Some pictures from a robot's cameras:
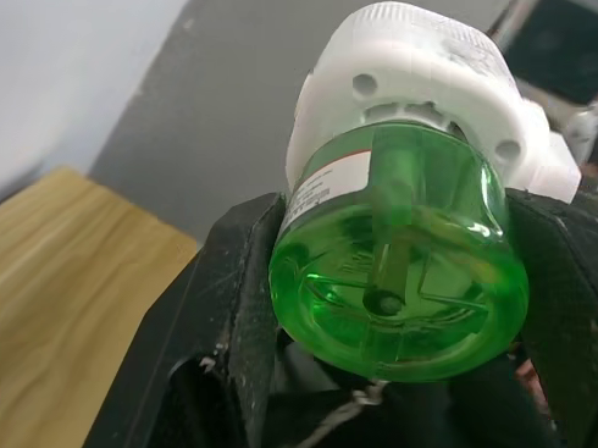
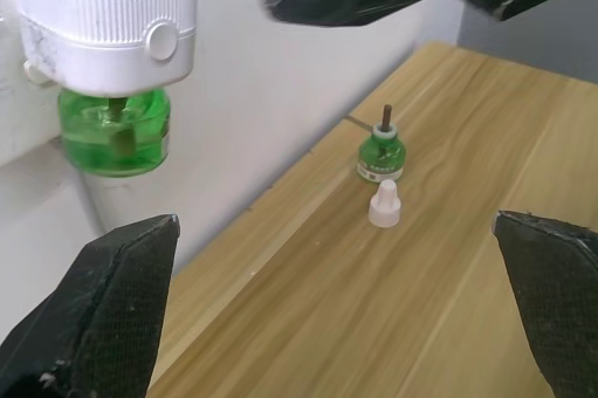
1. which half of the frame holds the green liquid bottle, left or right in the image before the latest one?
Right.
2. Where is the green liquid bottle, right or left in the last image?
Left.
